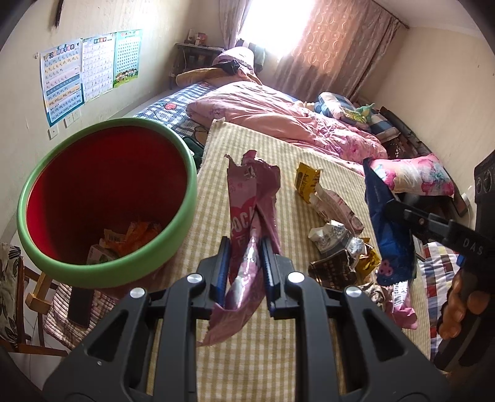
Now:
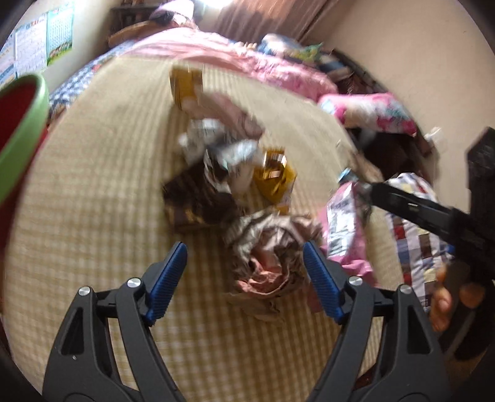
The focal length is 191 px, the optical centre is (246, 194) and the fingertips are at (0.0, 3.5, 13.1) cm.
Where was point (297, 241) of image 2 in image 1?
[383, 298]
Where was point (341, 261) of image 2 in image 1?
[400, 308]
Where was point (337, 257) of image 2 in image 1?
[398, 306]
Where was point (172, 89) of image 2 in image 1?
[299, 180]
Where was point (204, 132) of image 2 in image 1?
[336, 230]
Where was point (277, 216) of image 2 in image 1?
[374, 285]
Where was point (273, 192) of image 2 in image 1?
[365, 268]
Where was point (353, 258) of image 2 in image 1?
[405, 307]
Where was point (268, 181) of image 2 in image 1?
[361, 260]
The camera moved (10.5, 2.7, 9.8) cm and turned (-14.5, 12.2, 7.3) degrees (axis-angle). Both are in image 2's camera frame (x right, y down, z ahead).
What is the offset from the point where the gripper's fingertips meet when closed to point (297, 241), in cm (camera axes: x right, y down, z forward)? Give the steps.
Match in image 1: (383, 298)
Lens distortion: too large to triangulate
Estimated depth ≈ 11.9 cm
Right of the camera ≈ 3.3 cm
Down from the camera ≈ 3.1 cm
Offset = (right, down, depth) - fingertips = (3.3, 3.1, 11.9) - (0.0, 3.5, 13.1) = (3.3, -0.4, -1.2) cm
If I closed now, would that point be between the fingertips? maybe
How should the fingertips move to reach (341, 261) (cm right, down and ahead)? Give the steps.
Match in image 1: (400, 308)
Lens distortion: too large to triangulate
Estimated depth ≈ 11.8 cm
Right of the camera ≈ 6.8 cm
Down from the camera ≈ 4.8 cm
Offset = (right, down, depth) - fingertips = (6.8, 4.8, 11.8) - (0.0, 3.5, 13.1) = (6.8, 1.3, -1.3) cm
If I closed now, would that point be between the fingertips? no
